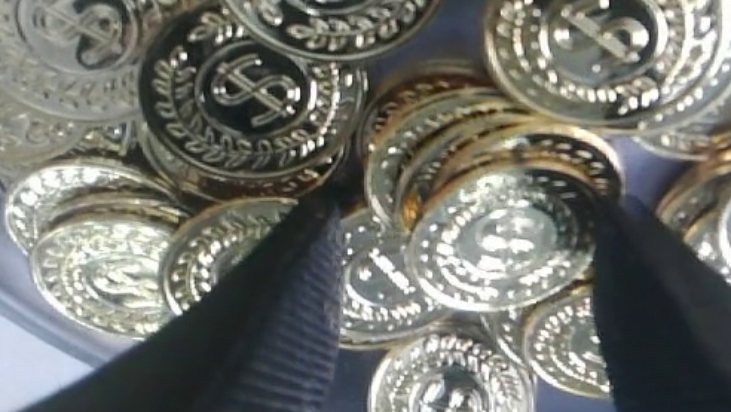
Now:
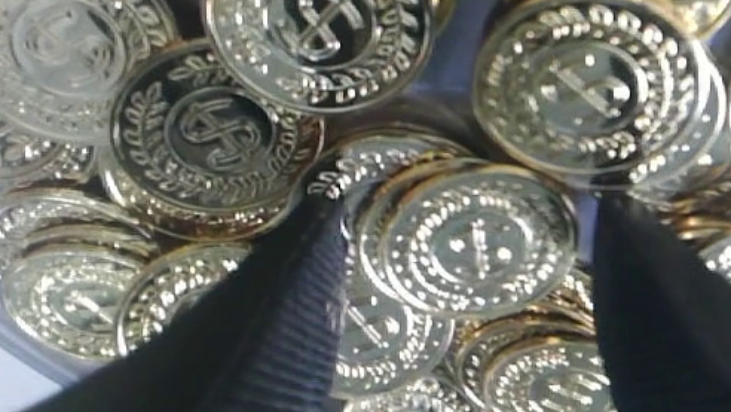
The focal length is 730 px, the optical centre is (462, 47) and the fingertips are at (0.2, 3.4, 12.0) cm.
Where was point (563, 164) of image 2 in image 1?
[583, 116]
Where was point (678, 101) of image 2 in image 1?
[700, 40]
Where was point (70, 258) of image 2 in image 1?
[99, 228]
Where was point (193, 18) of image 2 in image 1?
out of view
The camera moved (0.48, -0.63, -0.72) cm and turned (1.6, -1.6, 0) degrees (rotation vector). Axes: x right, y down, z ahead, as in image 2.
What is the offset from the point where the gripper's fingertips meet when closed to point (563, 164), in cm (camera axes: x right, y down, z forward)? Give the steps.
Same point in image 1: (583, 116)
Lens distortion: small
Corrected for the turn = (583, 116) rotated by (-1.6, 1.6, 0) degrees = (604, 137)
Disparity in x = 604 − 563 = 41 px
Pixels from centre = 604 − 462 = 142 px
Depth = (focal length × move right − pixels from centre × move ahead) ÷ disparity = (730 × 0.48 − 142 × (-0.72)) ÷ 41 = (350.4 − (-102.24)) ÷ 41 = 452.64 ÷ 41 = 11.0 cm
Right of the camera = (x − centre x) × depth ÷ focal length = (563 − 462) × 11.0 ÷ 730 = 1.5 cm
Down from the camera = (y − centre y) × depth ÷ focal length = (164 − 47) × 11.0 ÷ 730 = 1.8 cm
Offset = (right, down, depth) − fingertips = (1.5, 1.8, 11.0) − (0.2, 3.4, 12.0) = (1.3, -1.6, -1.0) cm
Is that point where the fingertips would close? no
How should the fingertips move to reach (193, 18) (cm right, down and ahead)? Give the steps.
Same point in image 1: out of view, so can't triangulate
Estimated depth ≈ 11.0 cm
Right of the camera = (x − centre x) × depth ÷ focal length = (193 − 462) × 11.0 ÷ 730 = -4.1 cm
Down from the camera = (y − centre y) × depth ÷ focal length = (18 − 47) × 11.0 ÷ 730 = -0.4 cm
Offset = (right, down, depth) − fingertips = (-4.1, -0.4, 11.0) − (0.2, 3.4, 12.0) = (-4.3, -3.8, -1.0) cm
Is that point where the fingertips would close? no
